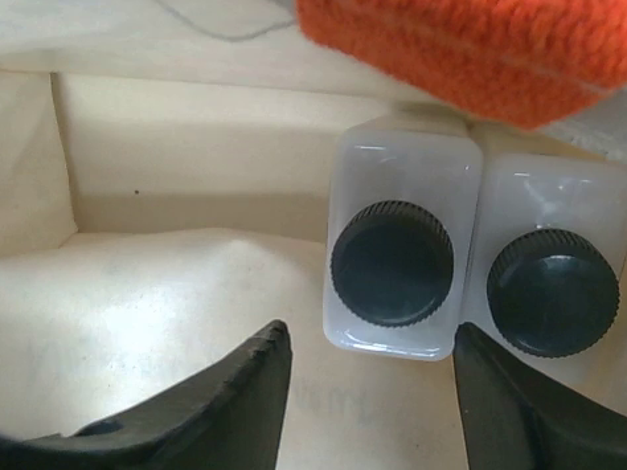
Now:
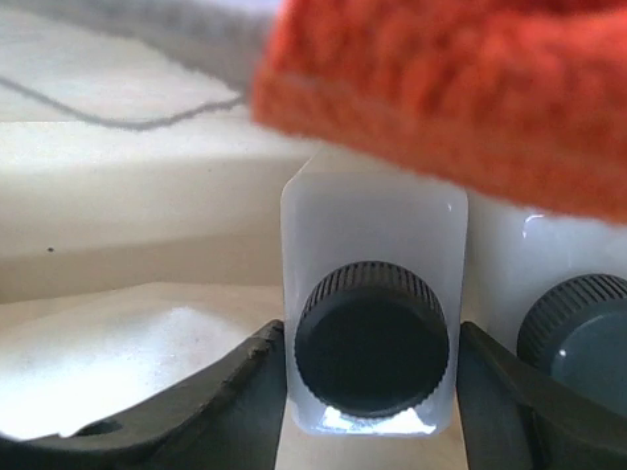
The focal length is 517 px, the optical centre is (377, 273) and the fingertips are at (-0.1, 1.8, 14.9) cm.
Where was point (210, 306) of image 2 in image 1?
[264, 243]
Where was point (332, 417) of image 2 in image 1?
[354, 324]
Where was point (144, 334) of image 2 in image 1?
[207, 259]
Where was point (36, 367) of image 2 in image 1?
[118, 275]
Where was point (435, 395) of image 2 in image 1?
[438, 319]
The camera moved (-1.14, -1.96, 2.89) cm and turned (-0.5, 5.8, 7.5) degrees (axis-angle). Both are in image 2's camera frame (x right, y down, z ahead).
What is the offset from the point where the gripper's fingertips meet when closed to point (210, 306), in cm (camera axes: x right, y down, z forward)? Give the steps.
Same point in image 1: (264, 243)
Lens distortion: small
With the camera's turn undone = (264, 243) rotated by (0.5, -5.8, -7.5) degrees = (204, 256)
Shift in y = 256 - 306 = -50 px
Pixels from centre = 256 - 273 = -17 px
Depth = (focal length * move down - pixels from centre * move ahead) / shift = (517 * (-1.96) - (-17) * 2.89) / (-50) = (-1013.32 - (-49.13)) / (-50) = -964.19 / (-50) = 19.3 cm
Right of the camera = (x - centre x) * depth / focal length = (210 - 377) * 19.3 / 517 = -6.2 cm
Down from the camera = (y - centre y) * depth / focal length = (306 - 273) * 19.3 / 517 = 1.2 cm
From the fingertips = (right, down, depth) - fingertips = (-6.2, 1.2, 19.3) - (-0.1, 1.8, 14.9) = (-6.1, -0.6, 4.4) cm
Between the fingers? no
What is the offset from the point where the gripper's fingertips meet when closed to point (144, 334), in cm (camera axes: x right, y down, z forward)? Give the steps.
Same point in image 1: (207, 259)
Lens distortion: small
With the camera's turn undone = (207, 259) rotated by (0.5, -5.8, -7.5) degrees = (146, 281)
Shift in y = 281 - 334 = -53 px
Pixels from centre = 281 - 273 = 8 px
Depth = (focal length * move down - pixels from centre * move ahead) / shift = (517 * (-1.96) - 8 * 2.89) / (-53) = (-1013.32 - 23.12) / (-53) = -1036.44 / (-53) = 19.6 cm
Right of the camera = (x - centre x) * depth / focal length = (144 - 377) * 19.6 / 517 = -8.8 cm
Down from the camera = (y - centre y) * depth / focal length = (334 - 273) * 19.6 / 517 = 2.3 cm
From the fingertips = (right, down, depth) - fingertips = (-8.8, 2.3, 19.6) - (-0.1, 1.8, 14.9) = (-8.7, 0.5, 4.7) cm
Between the fingers? no
